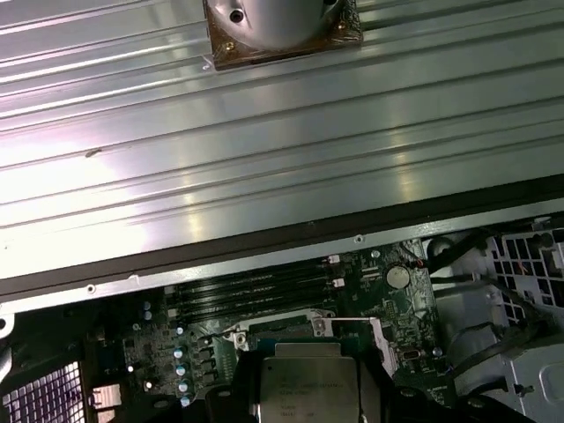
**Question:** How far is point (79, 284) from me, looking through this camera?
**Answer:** 18cm

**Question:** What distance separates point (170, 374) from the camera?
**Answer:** 31cm

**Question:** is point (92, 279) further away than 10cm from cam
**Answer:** yes

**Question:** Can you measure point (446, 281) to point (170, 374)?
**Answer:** 27cm

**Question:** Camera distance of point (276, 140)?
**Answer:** 36cm

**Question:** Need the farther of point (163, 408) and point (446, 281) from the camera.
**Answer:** point (446, 281)

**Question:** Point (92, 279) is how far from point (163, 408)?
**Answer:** 10cm

